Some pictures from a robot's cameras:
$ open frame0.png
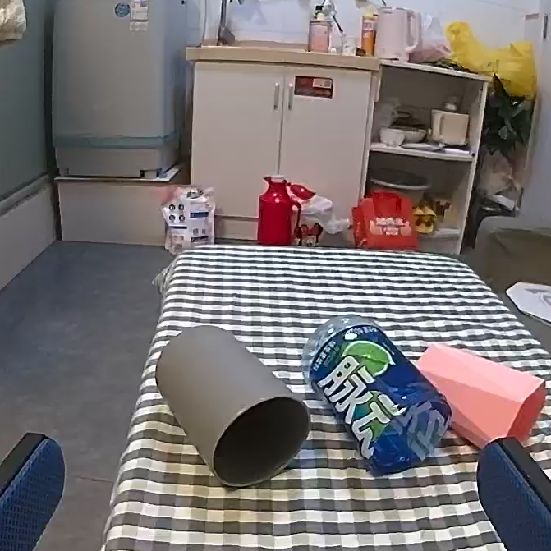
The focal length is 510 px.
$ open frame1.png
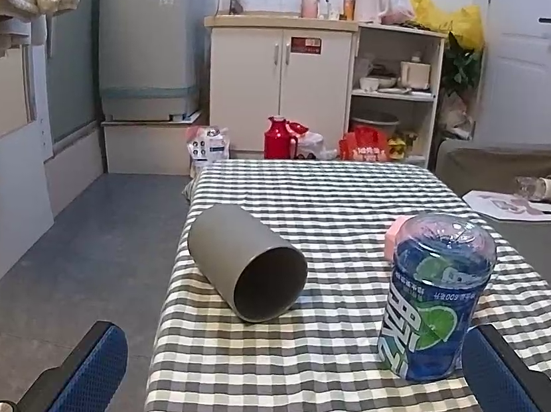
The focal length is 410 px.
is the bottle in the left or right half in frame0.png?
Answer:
right
